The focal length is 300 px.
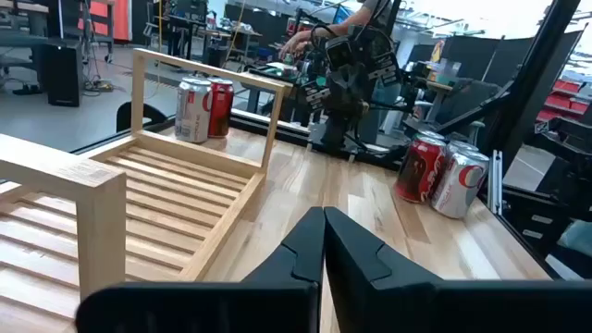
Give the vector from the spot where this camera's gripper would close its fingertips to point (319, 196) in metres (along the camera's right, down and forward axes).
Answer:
(0.028, 0.029, 0.418)

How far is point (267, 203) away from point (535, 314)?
17.21 inches

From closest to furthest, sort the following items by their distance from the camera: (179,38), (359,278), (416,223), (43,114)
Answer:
1. (359,278)
2. (416,223)
3. (43,114)
4. (179,38)

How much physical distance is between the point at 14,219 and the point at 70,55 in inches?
134.19

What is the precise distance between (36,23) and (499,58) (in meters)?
5.11

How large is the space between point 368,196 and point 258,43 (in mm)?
4847

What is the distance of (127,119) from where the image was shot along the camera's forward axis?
63.0cm

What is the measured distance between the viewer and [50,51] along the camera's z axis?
9.257 ft

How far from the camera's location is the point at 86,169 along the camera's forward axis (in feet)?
0.43

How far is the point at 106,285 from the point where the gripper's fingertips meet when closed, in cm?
12.2

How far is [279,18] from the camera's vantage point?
4.69 metres

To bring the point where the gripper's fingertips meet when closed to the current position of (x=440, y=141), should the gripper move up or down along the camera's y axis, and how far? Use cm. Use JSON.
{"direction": "up", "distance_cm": 7.0}

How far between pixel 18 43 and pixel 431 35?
4823mm

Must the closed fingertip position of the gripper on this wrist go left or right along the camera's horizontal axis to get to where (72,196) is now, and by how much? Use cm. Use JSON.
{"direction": "left", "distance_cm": 10.5}

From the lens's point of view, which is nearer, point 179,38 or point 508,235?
point 508,235

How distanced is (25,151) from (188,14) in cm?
566.6

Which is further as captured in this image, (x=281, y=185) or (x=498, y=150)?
(x=498, y=150)

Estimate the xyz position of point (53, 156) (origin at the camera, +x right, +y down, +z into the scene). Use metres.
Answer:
(-0.109, -0.005, 0.132)

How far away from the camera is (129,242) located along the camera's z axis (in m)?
0.32

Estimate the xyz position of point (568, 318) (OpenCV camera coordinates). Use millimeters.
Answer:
(33, 18, 36)

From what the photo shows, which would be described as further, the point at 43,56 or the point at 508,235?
the point at 43,56

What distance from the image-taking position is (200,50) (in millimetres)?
5213

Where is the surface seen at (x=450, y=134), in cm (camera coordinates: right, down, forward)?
(36.0, -8.1, 70.7)

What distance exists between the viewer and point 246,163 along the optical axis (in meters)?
0.52

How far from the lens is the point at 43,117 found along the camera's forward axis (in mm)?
2615

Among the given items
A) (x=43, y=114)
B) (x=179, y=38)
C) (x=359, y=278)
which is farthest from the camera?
(x=179, y=38)

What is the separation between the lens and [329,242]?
88 millimetres
